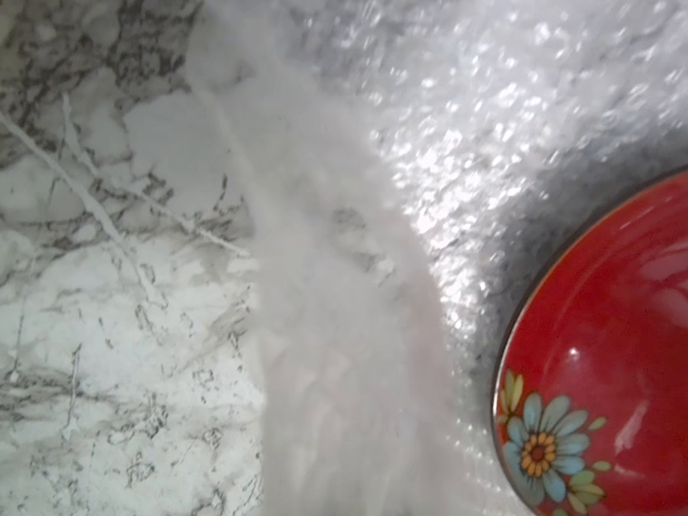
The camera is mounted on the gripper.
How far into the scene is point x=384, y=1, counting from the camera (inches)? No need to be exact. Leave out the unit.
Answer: 5
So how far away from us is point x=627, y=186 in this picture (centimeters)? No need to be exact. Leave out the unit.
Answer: 15
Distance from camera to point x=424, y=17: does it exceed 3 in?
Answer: Yes.
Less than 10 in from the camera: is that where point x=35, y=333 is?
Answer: Yes.
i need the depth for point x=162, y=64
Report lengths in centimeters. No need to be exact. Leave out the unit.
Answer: 14
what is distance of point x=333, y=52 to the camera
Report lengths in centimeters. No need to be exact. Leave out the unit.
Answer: 14
